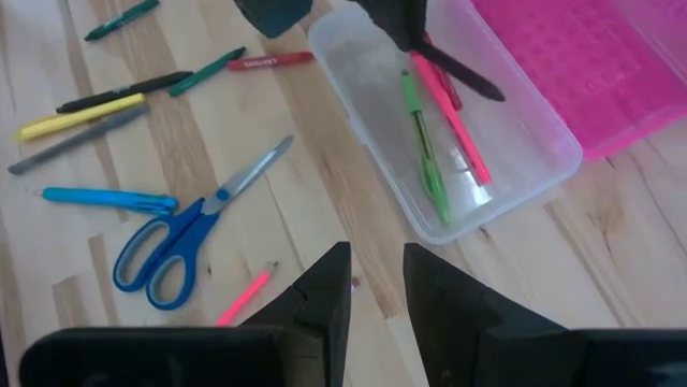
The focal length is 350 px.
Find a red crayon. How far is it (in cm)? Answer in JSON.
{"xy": [257, 62], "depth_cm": 33.4}
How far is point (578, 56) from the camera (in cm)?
30.0
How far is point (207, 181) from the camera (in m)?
0.318
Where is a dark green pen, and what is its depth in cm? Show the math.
Location: (203, 70)
Opposite edges: (169, 94), (245, 49)
Size in the image = √((245 - 169)² + (94 - 49)²) = 88 px
Actual size ≈ 8.6 cm
Distance = focal length · actual size / size in the image = 350 · 8.6 / 88 = 34.2 cm
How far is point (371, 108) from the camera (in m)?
0.312
